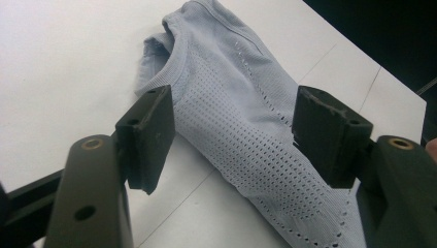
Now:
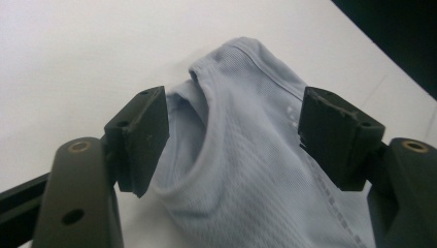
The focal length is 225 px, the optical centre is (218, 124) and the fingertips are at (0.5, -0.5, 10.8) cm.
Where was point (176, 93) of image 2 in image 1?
[153, 38]
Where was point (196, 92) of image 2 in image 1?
[168, 38]
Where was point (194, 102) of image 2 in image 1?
[167, 45]
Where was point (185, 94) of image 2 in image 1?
[160, 39]
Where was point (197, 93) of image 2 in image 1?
[169, 38]
